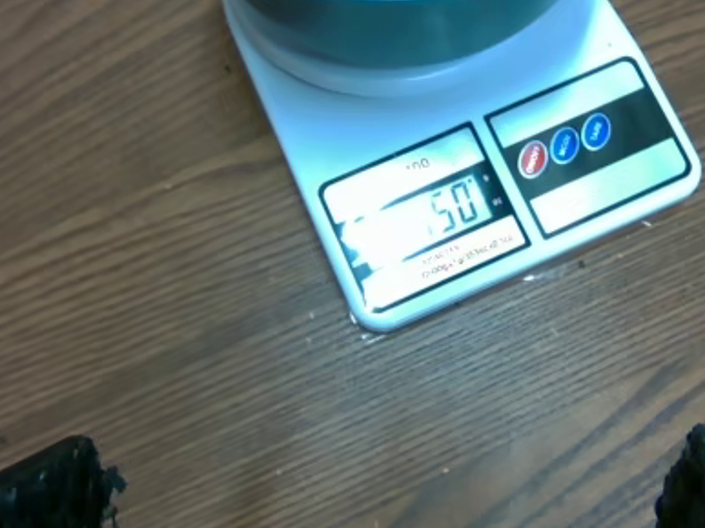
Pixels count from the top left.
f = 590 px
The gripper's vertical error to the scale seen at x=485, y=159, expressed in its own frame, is 0.6 cm up.
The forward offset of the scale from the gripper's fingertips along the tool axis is 15.9 cm.
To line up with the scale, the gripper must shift right.
